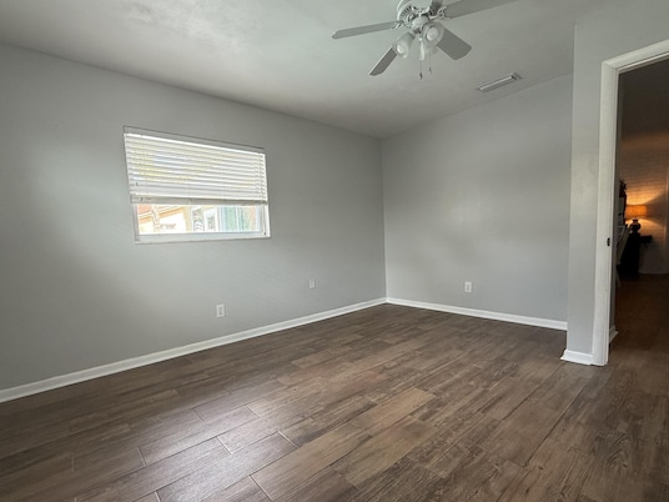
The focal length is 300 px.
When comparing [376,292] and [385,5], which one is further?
[376,292]

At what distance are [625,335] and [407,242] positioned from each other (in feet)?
8.17

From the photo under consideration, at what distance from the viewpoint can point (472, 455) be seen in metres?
1.41

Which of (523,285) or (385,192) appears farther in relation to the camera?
(385,192)

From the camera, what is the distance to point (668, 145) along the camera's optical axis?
6.15 metres

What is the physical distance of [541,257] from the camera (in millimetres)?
3350

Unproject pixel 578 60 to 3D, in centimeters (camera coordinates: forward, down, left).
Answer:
(237, -138, -177)

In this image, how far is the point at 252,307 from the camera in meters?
3.26

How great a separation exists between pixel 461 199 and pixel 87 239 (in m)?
3.99

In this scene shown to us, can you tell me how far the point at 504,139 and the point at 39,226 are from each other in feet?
14.7

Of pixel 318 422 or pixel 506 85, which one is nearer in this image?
pixel 318 422

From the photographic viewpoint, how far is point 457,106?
3.71 meters

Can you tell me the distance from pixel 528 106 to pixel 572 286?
2026 mm

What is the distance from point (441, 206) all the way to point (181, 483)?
155 inches

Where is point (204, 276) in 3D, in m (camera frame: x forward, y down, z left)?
(2.92, 0.27, 1.33)

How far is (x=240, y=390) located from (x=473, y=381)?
1.68 m

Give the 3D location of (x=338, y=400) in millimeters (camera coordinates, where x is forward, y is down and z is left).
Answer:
(1916, 996, -22)

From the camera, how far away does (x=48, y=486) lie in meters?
1.23

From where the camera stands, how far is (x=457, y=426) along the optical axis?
1.62 metres

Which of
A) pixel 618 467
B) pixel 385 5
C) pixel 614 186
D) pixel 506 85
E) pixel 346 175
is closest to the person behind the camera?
pixel 618 467

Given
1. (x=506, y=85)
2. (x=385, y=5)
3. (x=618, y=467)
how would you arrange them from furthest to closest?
(x=506, y=85) > (x=385, y=5) > (x=618, y=467)

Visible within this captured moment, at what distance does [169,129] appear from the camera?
2.73 m

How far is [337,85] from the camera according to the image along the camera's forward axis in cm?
298
